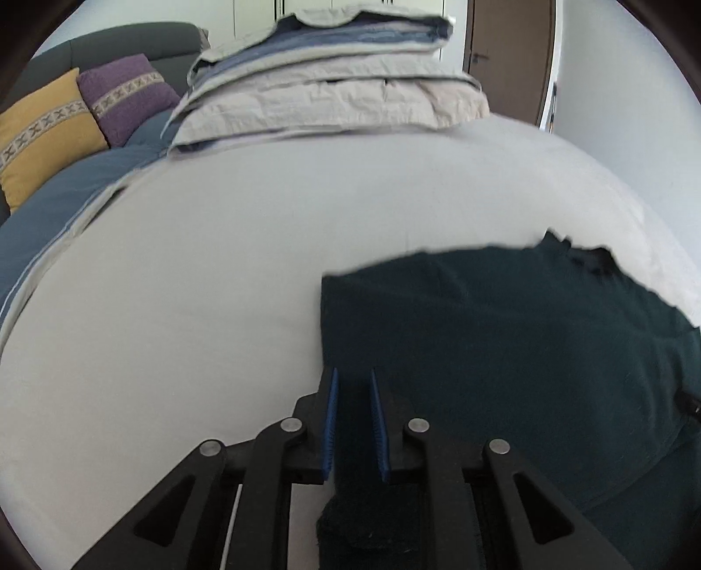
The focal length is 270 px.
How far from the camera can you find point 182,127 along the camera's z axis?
0.397 metres

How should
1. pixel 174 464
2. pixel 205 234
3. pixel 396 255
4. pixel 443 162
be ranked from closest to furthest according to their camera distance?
pixel 174 464, pixel 396 255, pixel 205 234, pixel 443 162

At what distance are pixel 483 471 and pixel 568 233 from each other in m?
0.320

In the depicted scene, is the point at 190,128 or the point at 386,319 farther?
the point at 190,128

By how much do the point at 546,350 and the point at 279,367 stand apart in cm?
17.4

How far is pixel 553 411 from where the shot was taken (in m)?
0.119

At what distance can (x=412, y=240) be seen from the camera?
21.9cm

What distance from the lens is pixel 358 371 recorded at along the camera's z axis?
0.136 meters

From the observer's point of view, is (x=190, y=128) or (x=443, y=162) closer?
(x=443, y=162)

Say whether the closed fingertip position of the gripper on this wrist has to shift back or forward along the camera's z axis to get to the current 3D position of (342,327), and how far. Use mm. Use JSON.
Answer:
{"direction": "forward", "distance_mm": 24}

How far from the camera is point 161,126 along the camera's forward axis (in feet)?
1.689

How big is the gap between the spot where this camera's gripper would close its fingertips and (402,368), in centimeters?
2.8

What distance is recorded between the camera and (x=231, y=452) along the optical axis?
6.7cm

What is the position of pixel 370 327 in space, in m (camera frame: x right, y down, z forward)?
(0.011, 0.014, 0.154)

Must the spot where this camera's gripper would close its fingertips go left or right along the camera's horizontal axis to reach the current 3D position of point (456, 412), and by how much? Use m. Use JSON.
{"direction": "right", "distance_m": 0.054}

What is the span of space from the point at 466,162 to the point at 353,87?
276mm

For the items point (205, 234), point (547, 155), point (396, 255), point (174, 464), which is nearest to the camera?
point (174, 464)

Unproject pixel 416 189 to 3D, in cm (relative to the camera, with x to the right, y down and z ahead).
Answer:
(7.4, -12.9, 28.0)

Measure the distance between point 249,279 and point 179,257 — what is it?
0.303 ft

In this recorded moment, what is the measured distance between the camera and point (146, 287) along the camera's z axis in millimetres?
189

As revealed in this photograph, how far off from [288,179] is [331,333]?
0.236 m

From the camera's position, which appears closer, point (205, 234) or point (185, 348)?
point (185, 348)

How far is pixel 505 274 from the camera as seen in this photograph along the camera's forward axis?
190 millimetres

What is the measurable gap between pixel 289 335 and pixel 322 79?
1.766 feet

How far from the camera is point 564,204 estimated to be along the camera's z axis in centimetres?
29.7

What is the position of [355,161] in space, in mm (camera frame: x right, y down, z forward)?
(5, -197, 337)

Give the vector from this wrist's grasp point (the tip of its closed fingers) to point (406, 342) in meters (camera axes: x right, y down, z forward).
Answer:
(0.031, -0.013, 0.017)
